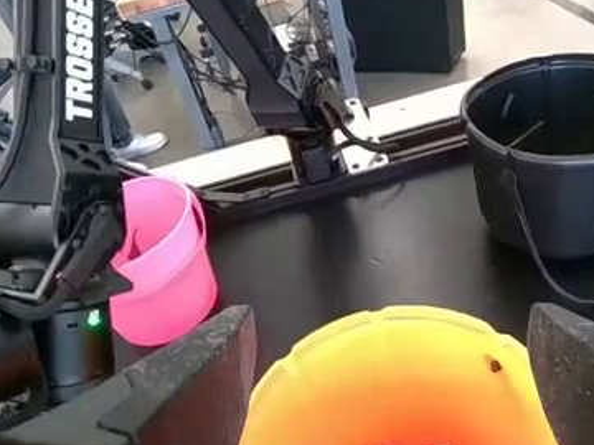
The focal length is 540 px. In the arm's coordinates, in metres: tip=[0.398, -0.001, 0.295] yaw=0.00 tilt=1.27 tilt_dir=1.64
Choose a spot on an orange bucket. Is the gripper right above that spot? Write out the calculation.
Orange bucket: at (405, 378)
Going straight down, the gripper lands: below the picture
Gap right in the picture ≈ -0.013 m
Gap up in the picture ≈ 0.144 m
Picture right, in the arm's axes = (cos(yaw), sin(yaw)) = (cos(0.00), sin(0.00)) = (1.000, 0.000)
Picture up, in the arm's axes = (-sin(yaw), cos(yaw)) = (0.000, 1.000)
Move = gap right × picture right + gap up × picture up = -0.013 × (1.000, 0.000) + 0.144 × (0.000, 1.000) = (-0.013, 0.144) m
Target = tip + move = (0.398, -0.001) + (-0.013, 0.144) = (0.385, 0.143) m
Distance to move = √((-0.013)² + 0.144²) = 0.145 m
Lined up (within 0.02 m)? 0.145 ≥ 0.02, so no
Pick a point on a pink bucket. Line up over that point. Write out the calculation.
Pink bucket: at (160, 259)
Going straight down, the gripper lands: below the picture
Gap right in the picture ≈ -0.208 m
Gap up in the picture ≈ 0.281 m
Picture right, in the arm's axes = (cos(yaw), sin(yaw)) = (cos(0.00), sin(0.00)) = (1.000, 0.000)
Picture up, in the arm's axes = (-sin(yaw), cos(yaw)) = (0.000, 1.000)
Move = gap right × picture right + gap up × picture up = -0.208 × (1.000, 0.000) + 0.281 × (0.000, 1.000) = (-0.208, 0.281) m
Target = tip + move = (0.398, -0.001) + (-0.208, 0.281) = (0.190, 0.280) m
Distance to move = √((-0.208)² + 0.281²) = 0.350 m
Lined up before moving (within 0.02 m)? 0.350 ≥ 0.02, so no
